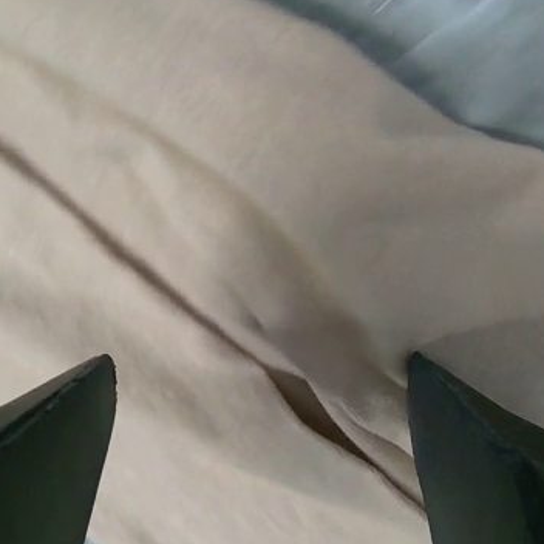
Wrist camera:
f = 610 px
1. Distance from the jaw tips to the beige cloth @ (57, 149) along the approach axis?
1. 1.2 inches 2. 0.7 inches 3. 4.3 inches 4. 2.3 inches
4.
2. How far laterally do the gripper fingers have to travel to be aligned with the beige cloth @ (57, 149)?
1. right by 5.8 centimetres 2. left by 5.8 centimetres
2.
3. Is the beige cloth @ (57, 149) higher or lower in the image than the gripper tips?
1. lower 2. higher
2.
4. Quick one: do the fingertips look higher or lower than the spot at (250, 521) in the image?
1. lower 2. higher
2.
